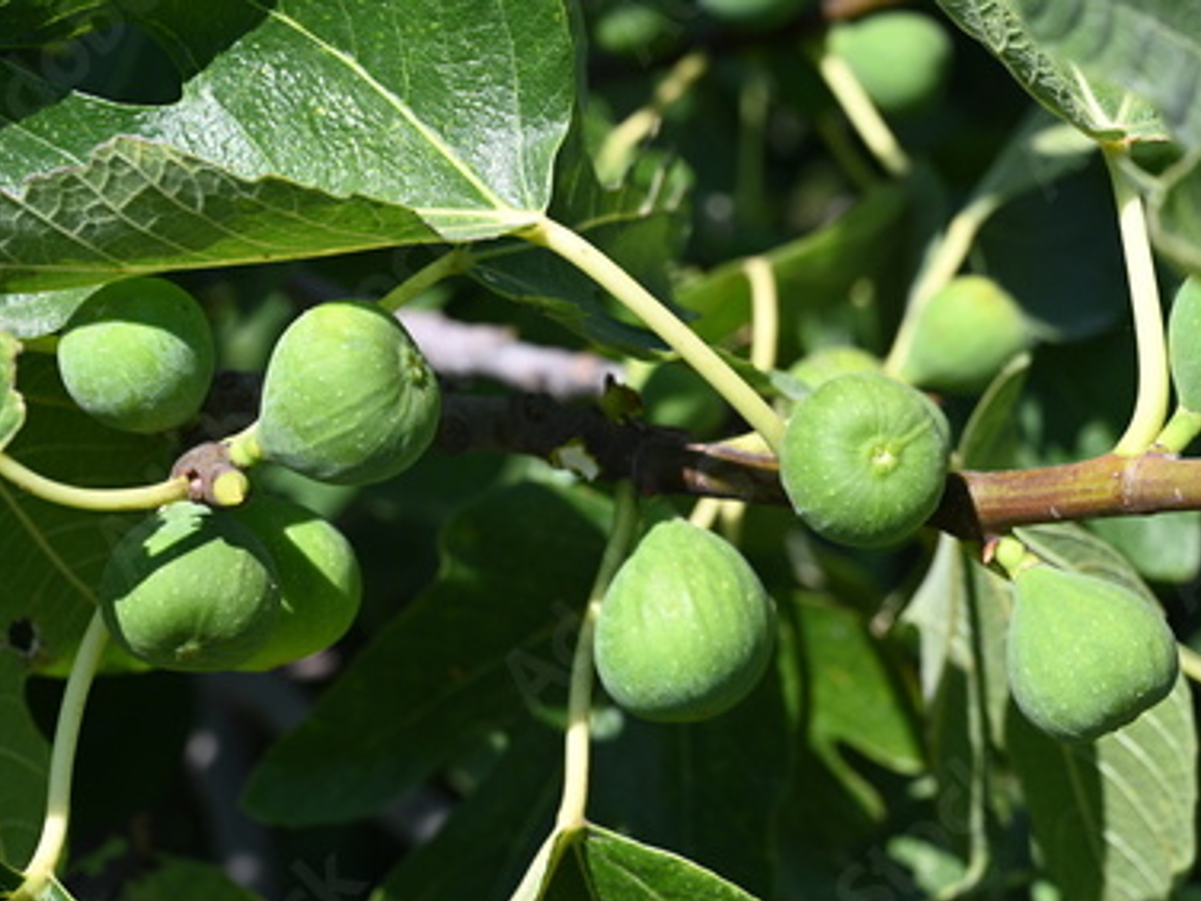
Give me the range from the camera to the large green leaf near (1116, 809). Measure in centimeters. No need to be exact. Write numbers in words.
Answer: Seventy centimetres.
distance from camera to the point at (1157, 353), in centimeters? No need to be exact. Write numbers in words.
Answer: Sixty centimetres.
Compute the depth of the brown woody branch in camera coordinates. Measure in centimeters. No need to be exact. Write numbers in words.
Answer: Sixty-one centimetres.
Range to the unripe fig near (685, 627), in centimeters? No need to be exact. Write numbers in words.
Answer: Fifty-seven centimetres.
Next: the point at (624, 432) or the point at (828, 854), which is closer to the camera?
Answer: The point at (624, 432).
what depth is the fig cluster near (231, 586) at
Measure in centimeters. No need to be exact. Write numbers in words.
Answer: Fifty-five centimetres.
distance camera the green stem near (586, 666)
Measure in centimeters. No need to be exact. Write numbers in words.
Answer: Sixty-one centimetres.
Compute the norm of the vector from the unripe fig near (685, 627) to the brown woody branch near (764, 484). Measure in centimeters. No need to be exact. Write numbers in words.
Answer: Five centimetres.
